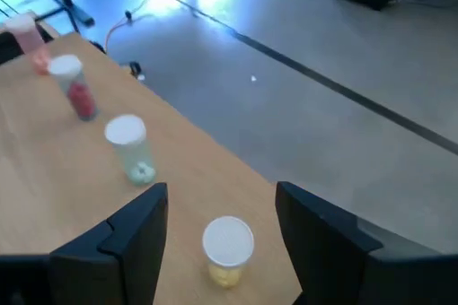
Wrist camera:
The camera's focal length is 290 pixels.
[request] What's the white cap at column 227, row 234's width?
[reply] 2.6 cm.
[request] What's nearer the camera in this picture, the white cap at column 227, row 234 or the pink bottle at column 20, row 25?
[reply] The white cap.
